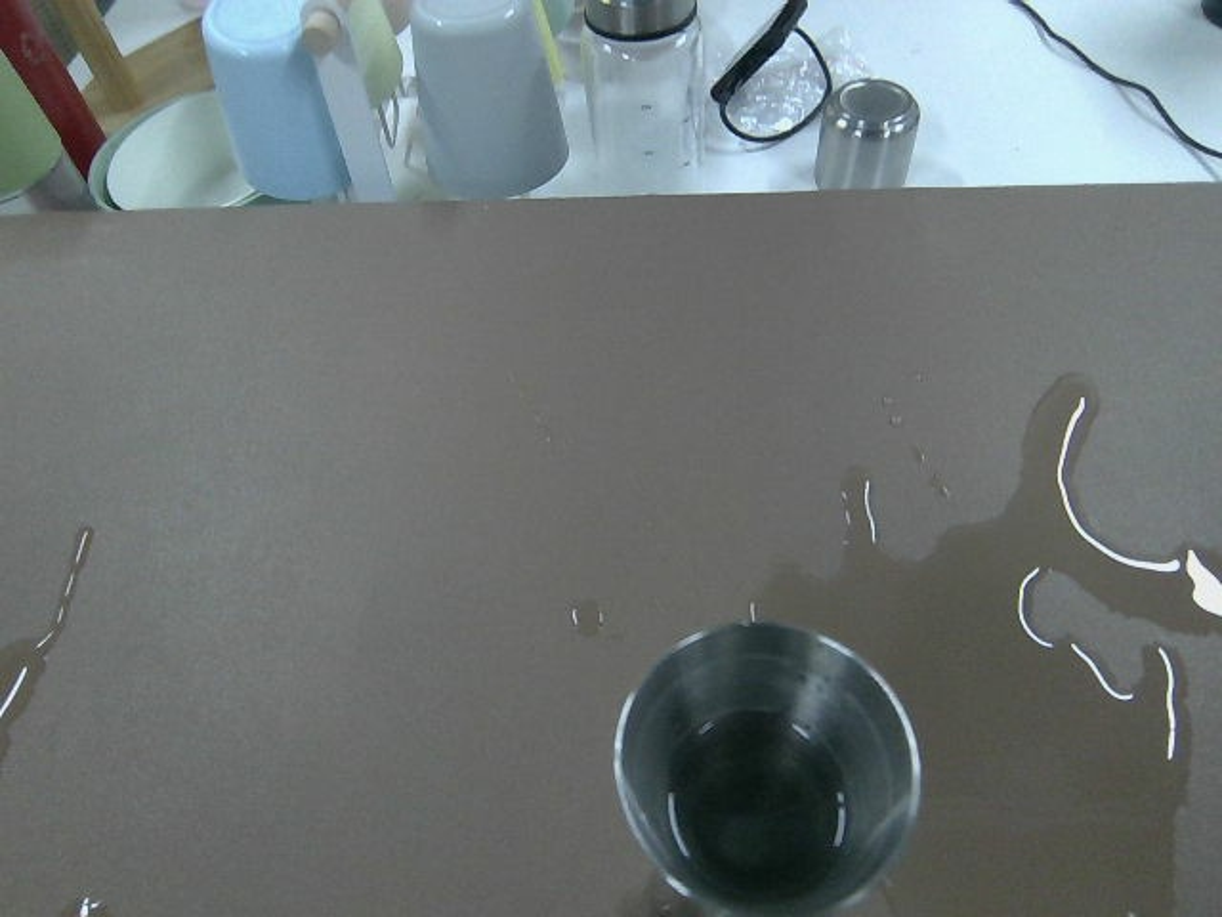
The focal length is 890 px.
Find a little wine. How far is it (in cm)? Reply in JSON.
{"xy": [766, 791], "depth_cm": 16.6}
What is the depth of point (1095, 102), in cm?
60.3
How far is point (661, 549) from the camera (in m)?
0.298
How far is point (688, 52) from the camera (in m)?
0.416
